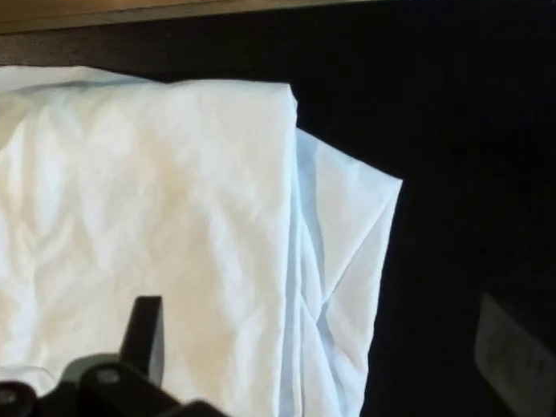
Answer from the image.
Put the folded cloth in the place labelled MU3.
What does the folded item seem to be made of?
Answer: It seems to be made of thin woven fabric.
Looking at this photo, what's the depth of point (149, 127)? Answer in cm. Format: JSON
Answer: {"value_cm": 32.1}
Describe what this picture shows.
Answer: A folded white cloth lies on a dark surface, with parts of a dark gripper visible along the lower edges.
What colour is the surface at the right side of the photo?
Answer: The surface on the right is black.
What's the distance from my viewpoint to point (59, 338)? Answer in cm. Format: JSON
Answer: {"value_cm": 34.1}
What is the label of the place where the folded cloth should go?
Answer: MU3
